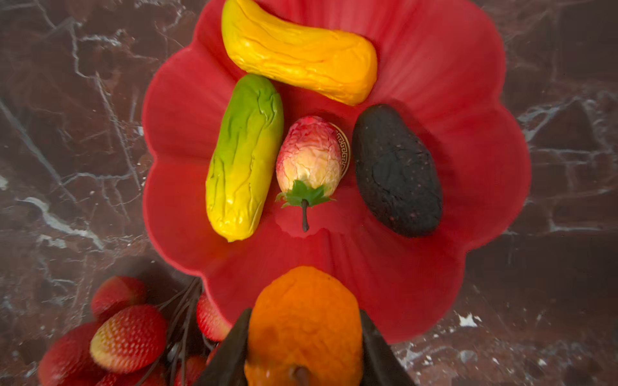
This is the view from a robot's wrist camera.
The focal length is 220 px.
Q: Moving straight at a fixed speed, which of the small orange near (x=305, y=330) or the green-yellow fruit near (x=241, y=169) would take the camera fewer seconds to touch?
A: The small orange.
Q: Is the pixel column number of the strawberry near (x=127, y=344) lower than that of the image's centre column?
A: Yes.
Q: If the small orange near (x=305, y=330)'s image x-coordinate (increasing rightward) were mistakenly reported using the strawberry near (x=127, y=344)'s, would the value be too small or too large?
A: Too small.
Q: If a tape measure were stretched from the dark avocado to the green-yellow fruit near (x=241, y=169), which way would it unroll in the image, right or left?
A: Left.
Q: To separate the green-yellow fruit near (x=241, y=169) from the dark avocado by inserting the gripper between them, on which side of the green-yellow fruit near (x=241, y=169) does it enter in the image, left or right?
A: Right.
